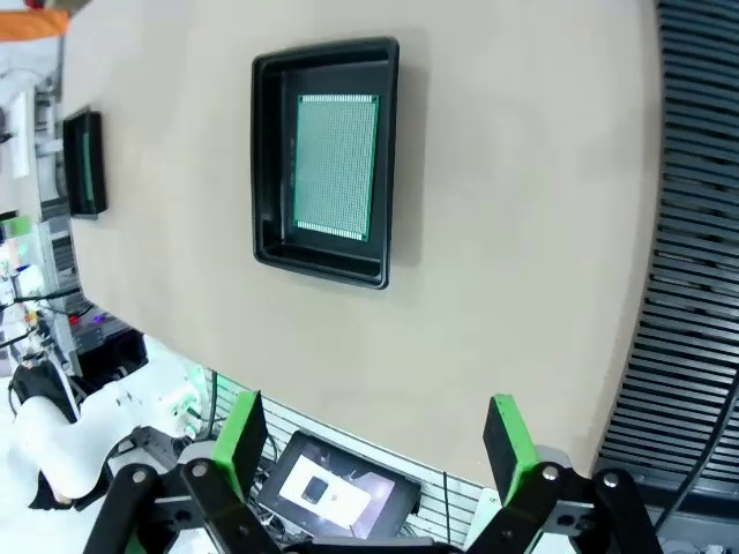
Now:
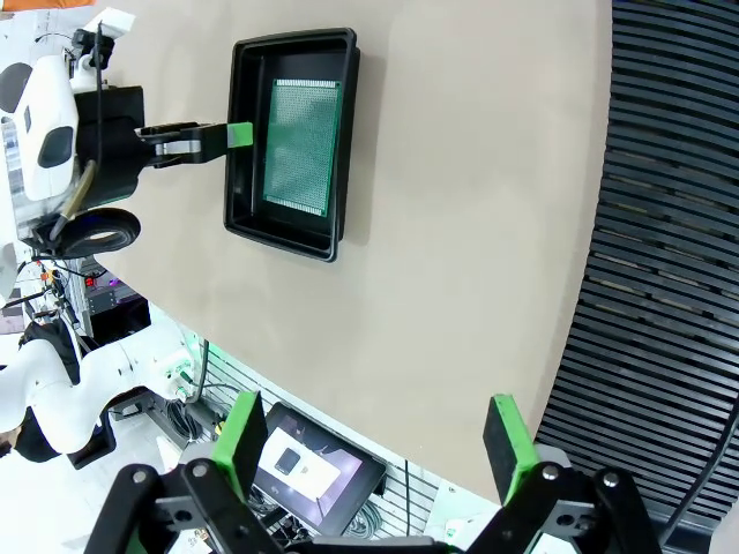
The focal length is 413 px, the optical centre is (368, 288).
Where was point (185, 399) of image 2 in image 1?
[194, 436]
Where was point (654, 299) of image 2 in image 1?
[711, 294]
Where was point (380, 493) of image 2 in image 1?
[415, 512]
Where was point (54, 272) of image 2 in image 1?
[38, 313]
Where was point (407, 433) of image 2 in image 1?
[464, 451]
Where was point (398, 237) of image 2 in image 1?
[453, 254]
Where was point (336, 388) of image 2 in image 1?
[384, 414]
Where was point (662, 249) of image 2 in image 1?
[716, 248]
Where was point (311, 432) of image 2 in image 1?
[337, 457]
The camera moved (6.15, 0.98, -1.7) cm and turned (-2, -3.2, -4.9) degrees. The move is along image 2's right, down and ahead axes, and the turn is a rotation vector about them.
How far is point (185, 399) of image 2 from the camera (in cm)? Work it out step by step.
In image 1: (194, 436)
Lens distortion: too large to triangulate
Estimated depth ~ 86.7 cm
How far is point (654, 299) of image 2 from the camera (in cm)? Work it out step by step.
In image 1: (711, 294)
Lens distortion: too large to triangulate
Estimated depth ~ 20.7 cm
